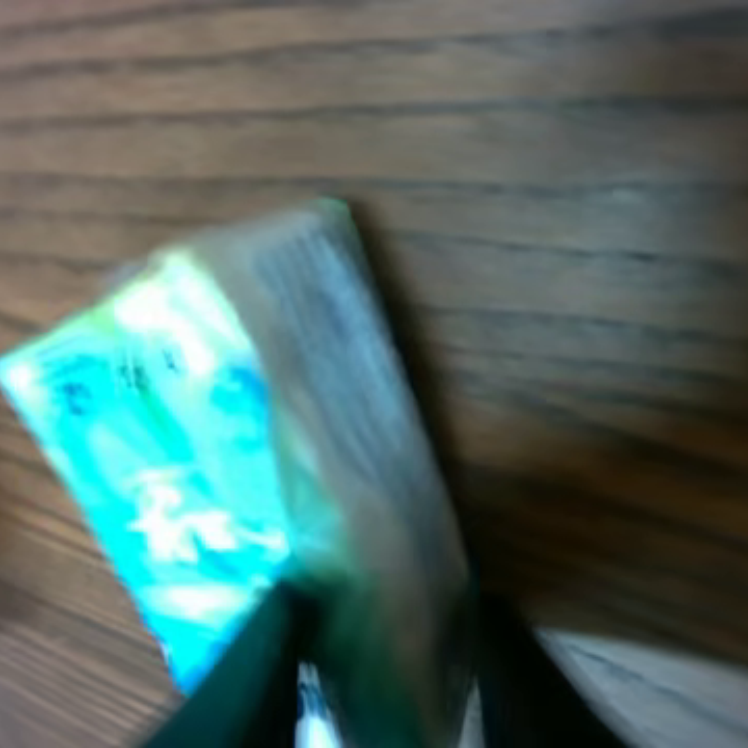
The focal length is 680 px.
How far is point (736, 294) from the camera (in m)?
0.075
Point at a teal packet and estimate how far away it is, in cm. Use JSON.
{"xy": [212, 402], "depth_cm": 7.6}
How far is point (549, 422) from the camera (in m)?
0.089
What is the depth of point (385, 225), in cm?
9.0
